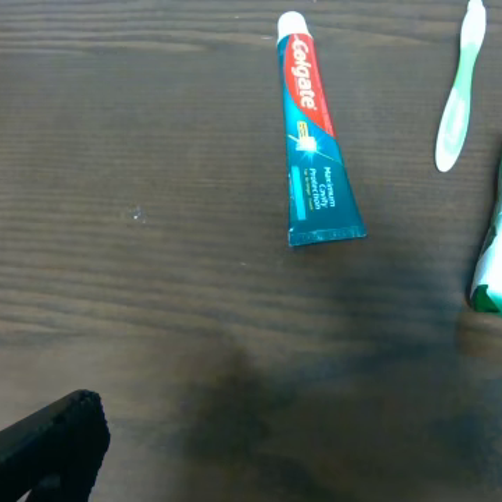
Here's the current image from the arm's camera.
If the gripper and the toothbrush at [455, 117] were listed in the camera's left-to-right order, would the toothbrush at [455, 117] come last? yes
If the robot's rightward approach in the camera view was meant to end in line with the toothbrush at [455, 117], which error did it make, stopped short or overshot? stopped short
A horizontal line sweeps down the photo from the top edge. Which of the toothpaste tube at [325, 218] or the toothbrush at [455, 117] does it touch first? the toothbrush
